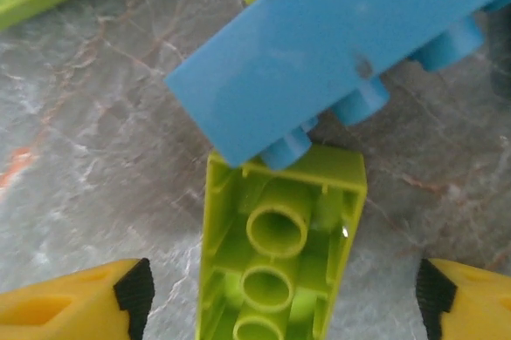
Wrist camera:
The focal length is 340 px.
**Question:** If the gripper ignored the item closer to the image's bottom edge, which of the lime green brick near (x=280, y=227) or the blue brick near (x=365, y=5) would it pick?
1: the lime green brick
2: the blue brick
**Answer:** 2: the blue brick

**Question:** To guard the lime green brick near (x=280, y=227) against a sideways collision with the blue brick near (x=365, y=5), on which side of the lime green brick near (x=280, y=227) should a bumper go, left or right?
1: left
2: right
**Answer:** 2: right

**Question:** Measuring each object's horizontal distance from the right edge of the image, which is closer, the lime green brick near (x=280, y=227) or the blue brick near (x=365, y=5)?
1: the blue brick
2: the lime green brick
**Answer:** 1: the blue brick

**Question:** Taking image rows numbered from the top, is the row of the lime green brick near (x=280, y=227) minus the row of the blue brick near (x=365, y=5) positive or negative?
1: negative
2: positive
**Answer:** 2: positive

**Question:** Would it be incorrect to say the blue brick near (x=365, y=5) sits farther from the lens than the lime green brick near (x=280, y=227)?
1: no
2: yes
**Answer:** 2: yes

